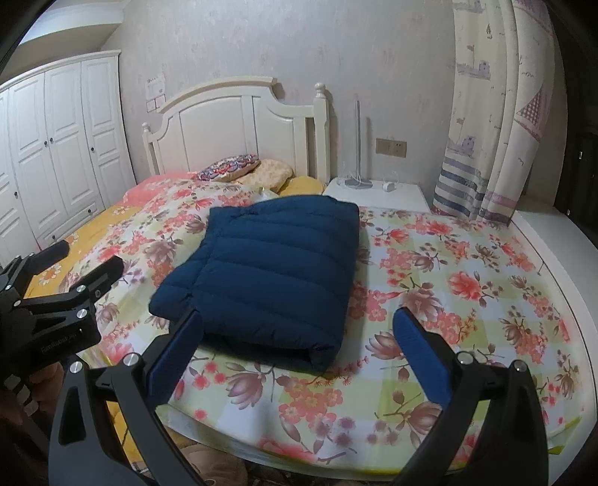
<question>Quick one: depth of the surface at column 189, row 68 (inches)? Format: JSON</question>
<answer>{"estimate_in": 45.4}</answer>
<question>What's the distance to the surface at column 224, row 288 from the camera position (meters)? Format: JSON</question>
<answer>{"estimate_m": 0.255}</answer>
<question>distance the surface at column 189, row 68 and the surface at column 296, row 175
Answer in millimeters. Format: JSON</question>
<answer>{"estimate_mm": 1166}</answer>
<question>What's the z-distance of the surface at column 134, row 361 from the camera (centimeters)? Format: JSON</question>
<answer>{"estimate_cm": 6.3}</answer>
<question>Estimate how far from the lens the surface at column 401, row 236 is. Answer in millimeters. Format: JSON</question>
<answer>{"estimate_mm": 488}</answer>
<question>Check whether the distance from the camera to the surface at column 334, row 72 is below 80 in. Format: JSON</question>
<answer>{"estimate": true}</answer>
